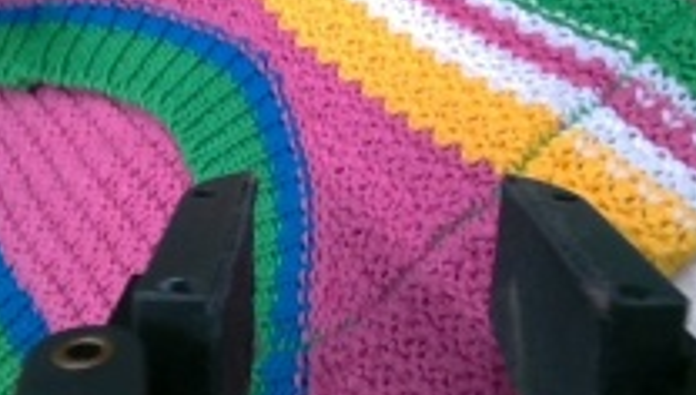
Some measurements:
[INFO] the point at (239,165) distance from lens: 12.8 centimetres
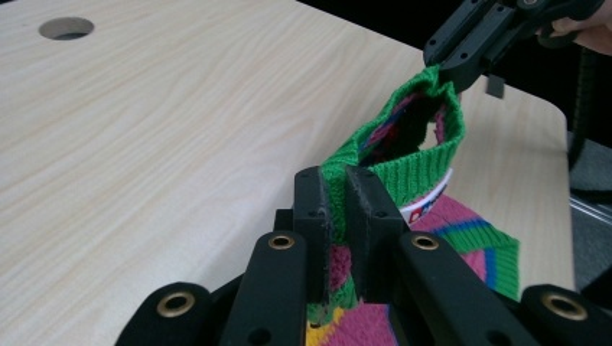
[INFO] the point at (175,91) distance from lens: 29.3 centimetres
